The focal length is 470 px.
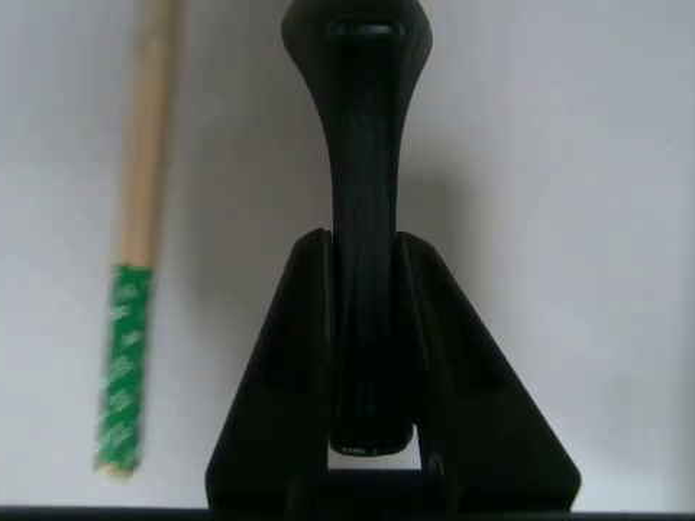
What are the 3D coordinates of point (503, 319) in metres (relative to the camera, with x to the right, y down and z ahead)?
(0.060, 0.023, 0.186)

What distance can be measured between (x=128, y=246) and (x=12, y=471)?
3.95 inches

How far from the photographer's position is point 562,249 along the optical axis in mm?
185

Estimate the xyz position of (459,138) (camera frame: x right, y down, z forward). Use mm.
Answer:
(42, -46, 181)

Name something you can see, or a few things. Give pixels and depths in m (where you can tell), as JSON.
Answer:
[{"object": "spoon", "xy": [359, 217]}, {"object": "chopsticks", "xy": [135, 275], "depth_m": 0.174}]

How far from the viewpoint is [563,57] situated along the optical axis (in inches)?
7.13

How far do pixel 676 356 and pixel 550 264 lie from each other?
6.1 cm

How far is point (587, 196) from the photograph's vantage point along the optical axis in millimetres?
184

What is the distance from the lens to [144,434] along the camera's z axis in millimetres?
180

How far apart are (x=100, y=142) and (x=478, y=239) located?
14.9 centimetres

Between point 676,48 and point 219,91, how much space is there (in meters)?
0.174

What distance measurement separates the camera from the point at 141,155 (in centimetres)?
17.5

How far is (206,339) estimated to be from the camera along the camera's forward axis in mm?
182

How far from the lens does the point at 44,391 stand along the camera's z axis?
178 millimetres

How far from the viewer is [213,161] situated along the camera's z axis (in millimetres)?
179
